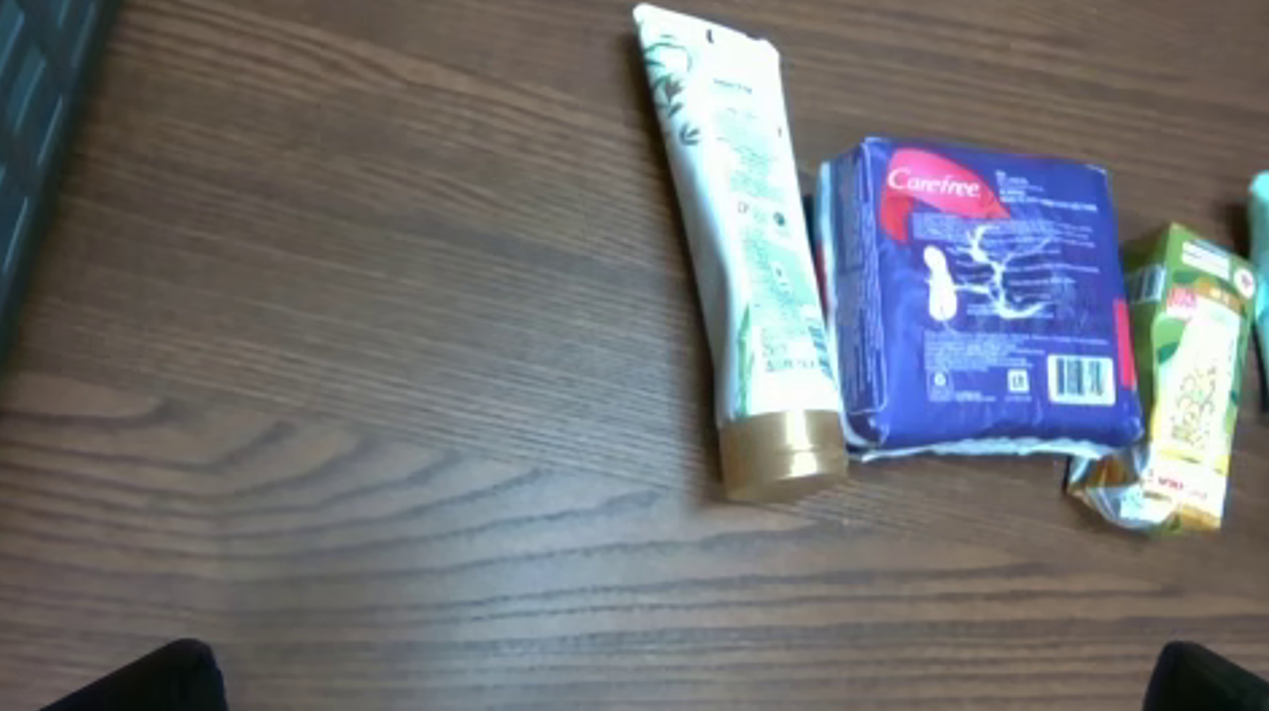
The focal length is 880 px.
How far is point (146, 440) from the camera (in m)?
0.31
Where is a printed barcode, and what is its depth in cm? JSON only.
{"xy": [1081, 375], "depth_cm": 35.0}
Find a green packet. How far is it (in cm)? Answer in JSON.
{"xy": [1154, 486], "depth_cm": 37.0}
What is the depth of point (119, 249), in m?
0.32
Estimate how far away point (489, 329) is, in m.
0.35
